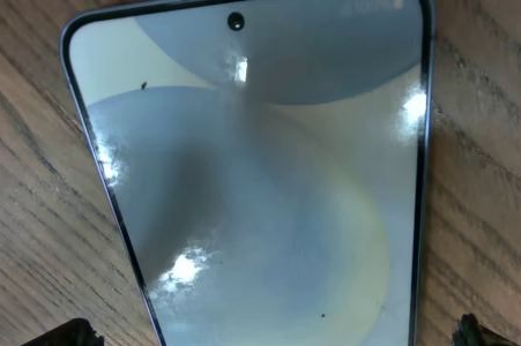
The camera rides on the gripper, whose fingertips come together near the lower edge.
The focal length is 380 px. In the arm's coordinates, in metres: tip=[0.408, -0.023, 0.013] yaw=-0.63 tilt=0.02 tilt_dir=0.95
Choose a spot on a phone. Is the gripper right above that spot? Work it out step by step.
Phone: at (253, 98)
Going straight down, the gripper lands at: (276, 316)
Offset right in the picture ~ -0.004 m
Offset up in the picture ~ 0.059 m
Picture right, in the arm's axes = (cos(yaw), sin(yaw)) = (cos(-0.63), sin(-0.63)) = (0.808, -0.589)
Picture up, in the arm's axes = (-sin(yaw), cos(yaw)) = (0.589, 0.808)
Move = offset right * picture right + offset up * picture up = -0.004 * (0.808, -0.589) + 0.059 * (0.589, 0.808) = (0.032, 0.050) m
Target = tip + move = (0.408, -0.023) + (0.032, 0.050) = (0.440, 0.027) m
Distance to move = sqrt(0.032**2 + 0.050**2) = 0.059 m
Lined up (within 0.02 m)? 0.059 >= 0.02, so no
